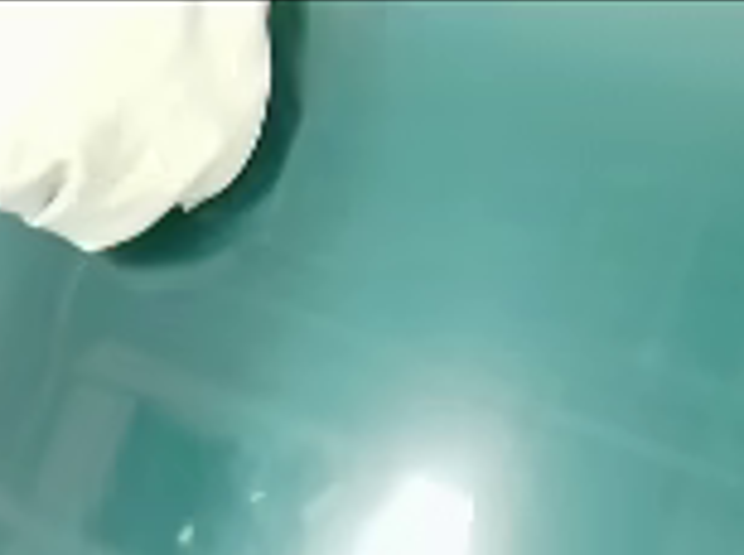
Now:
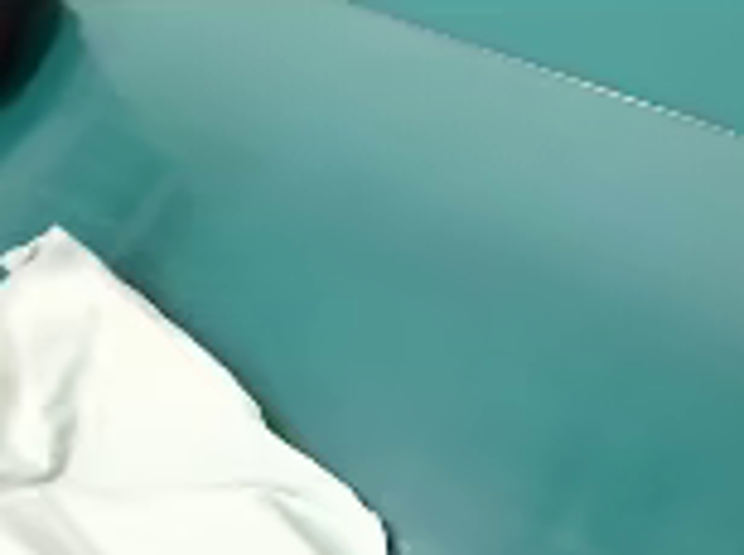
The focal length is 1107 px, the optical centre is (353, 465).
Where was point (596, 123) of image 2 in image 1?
out of view
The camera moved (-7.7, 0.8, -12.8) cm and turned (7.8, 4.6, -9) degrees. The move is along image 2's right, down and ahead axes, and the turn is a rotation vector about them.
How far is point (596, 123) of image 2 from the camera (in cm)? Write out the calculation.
Match in image 1: out of view, so can't triangulate
Depth by eye ≈ 68.2 cm
